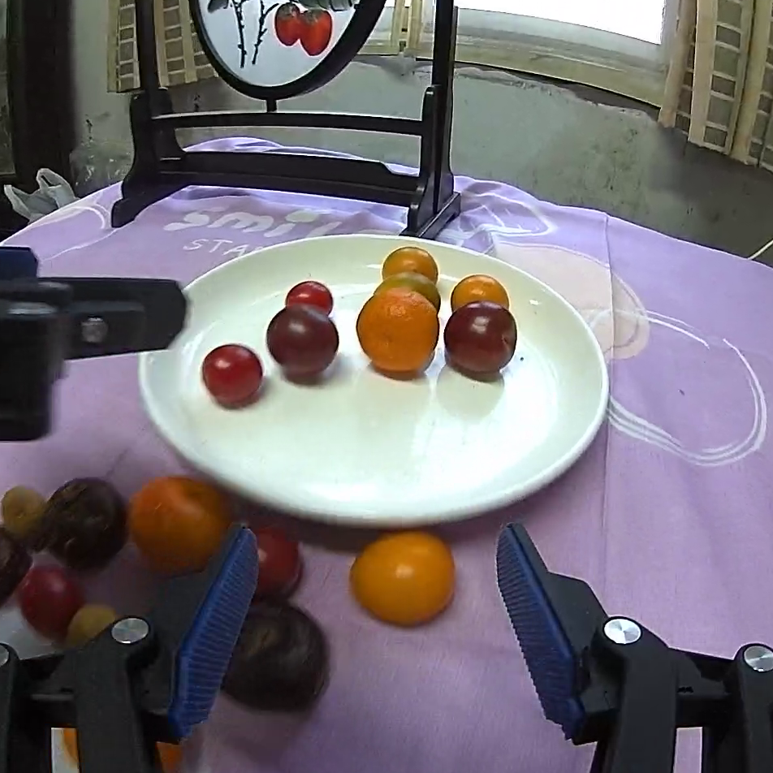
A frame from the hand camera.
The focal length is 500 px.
i want the small orange at <403, 578> where the white plate at <377, 455> is. how far left/right, up/down and forward/back in camera terms? Answer in m.
Left by 0.009 metres, up by 0.038 metres, forward by 0.070 metres.
Is the small orange at <403, 578> too wide for the jaws at an opening of 0.05 metres? Write 1 for yes and 0 for no.
0
